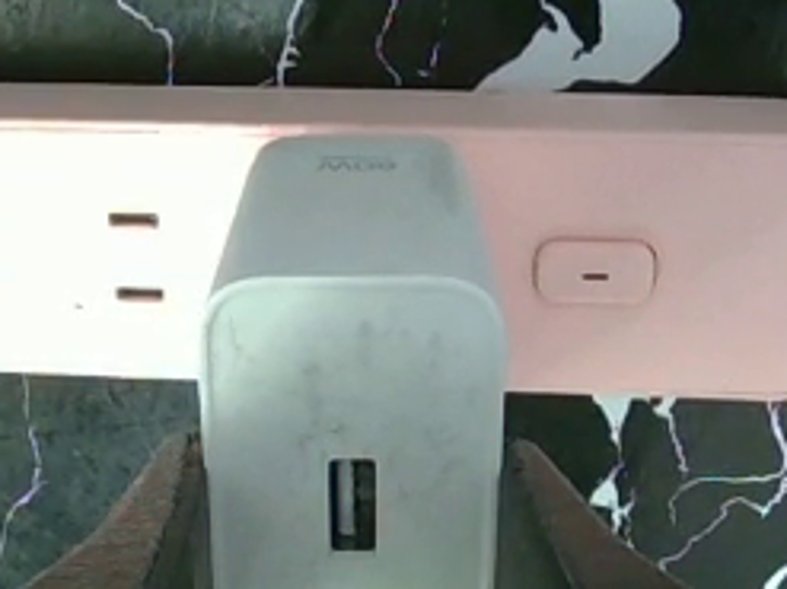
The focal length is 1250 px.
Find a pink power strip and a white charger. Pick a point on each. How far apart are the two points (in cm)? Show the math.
Pink power strip: at (20, 227), depth ≈ 19.5 cm
White charger: at (352, 329), depth ≈ 12.5 cm
Gap across the image ≈ 5.5 cm
Depth gap = 19.5 − 12.5 = 7.0 cm
Straight-line distance = √(gap across the image² + depth gap²) = √(5.5² + 7.0²) = 8.9 cm
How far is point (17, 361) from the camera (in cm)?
20.6
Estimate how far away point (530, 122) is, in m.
0.19
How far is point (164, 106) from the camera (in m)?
0.20
